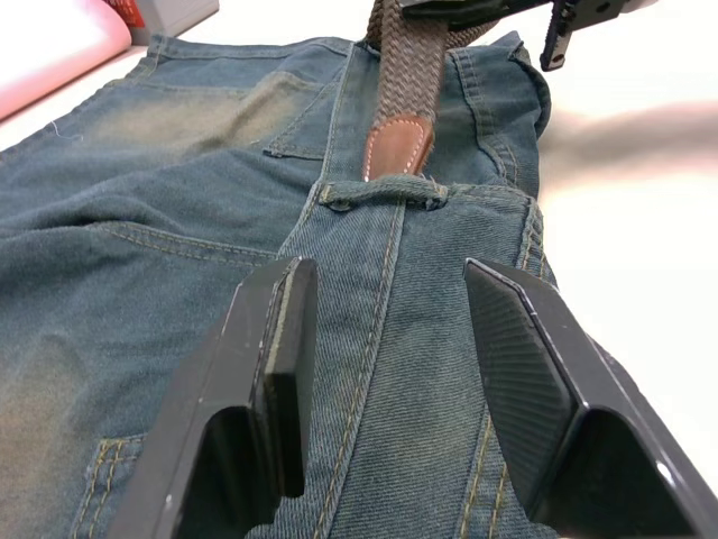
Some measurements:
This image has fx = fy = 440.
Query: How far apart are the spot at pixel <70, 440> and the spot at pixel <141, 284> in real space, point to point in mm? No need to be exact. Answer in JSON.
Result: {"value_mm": 72}
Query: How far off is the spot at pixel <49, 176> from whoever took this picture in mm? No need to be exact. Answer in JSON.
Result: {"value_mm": 295}
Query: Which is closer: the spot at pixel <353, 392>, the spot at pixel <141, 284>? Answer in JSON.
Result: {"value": "spot at pixel <353, 392>"}
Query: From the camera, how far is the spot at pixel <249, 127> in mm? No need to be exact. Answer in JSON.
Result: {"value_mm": 296}
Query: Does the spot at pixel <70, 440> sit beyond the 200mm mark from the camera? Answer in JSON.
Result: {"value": false}
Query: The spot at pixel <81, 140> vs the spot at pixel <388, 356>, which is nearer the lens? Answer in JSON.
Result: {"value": "spot at pixel <388, 356>"}
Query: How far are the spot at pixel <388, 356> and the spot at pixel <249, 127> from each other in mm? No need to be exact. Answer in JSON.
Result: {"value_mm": 209}
